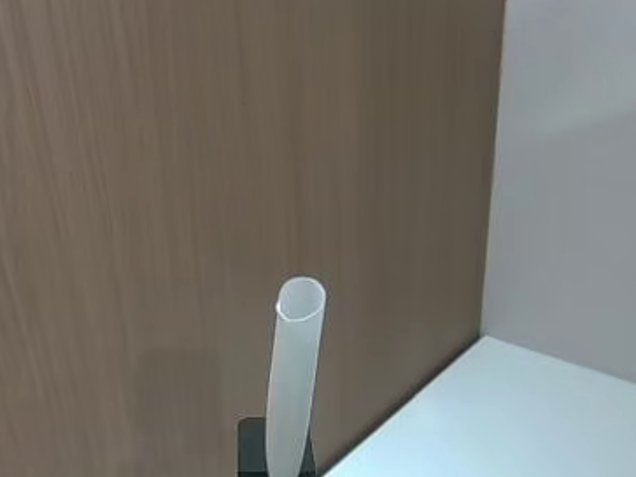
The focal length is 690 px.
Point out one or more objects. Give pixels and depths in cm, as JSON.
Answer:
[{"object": "straw", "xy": [295, 372], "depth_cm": 14.0}]

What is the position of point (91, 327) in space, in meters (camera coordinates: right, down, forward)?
(-0.116, 0.045, 0.344)

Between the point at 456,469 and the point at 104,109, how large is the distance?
1.376 ft

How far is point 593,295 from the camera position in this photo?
66.6 cm

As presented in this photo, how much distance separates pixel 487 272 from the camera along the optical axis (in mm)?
721

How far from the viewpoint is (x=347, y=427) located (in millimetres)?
591

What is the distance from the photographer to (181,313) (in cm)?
39.4

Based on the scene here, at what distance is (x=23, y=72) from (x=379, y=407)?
451 mm

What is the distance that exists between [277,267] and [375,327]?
161 mm

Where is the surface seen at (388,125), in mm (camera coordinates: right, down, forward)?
(50, -82, 518)

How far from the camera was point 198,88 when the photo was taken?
0.37m

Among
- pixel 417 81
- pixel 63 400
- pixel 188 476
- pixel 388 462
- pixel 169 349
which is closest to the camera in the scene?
pixel 63 400

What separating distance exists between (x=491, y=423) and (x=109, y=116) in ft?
1.52

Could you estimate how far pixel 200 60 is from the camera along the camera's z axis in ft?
1.19

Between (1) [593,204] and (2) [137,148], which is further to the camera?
(1) [593,204]

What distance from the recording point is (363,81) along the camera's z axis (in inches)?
18.91

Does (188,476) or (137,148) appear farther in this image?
(188,476)

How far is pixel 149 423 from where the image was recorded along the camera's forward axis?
39.3 centimetres
